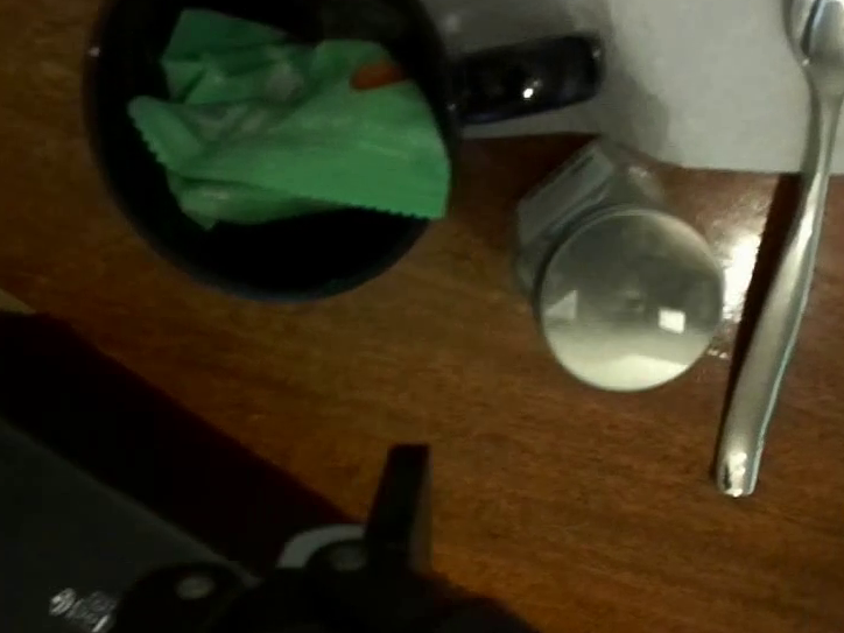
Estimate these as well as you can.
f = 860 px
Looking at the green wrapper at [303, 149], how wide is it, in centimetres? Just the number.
4.7
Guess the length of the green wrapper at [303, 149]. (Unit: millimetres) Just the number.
71
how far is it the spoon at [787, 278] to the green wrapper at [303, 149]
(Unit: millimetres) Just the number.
174
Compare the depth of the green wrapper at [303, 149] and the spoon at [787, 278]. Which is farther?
spoon
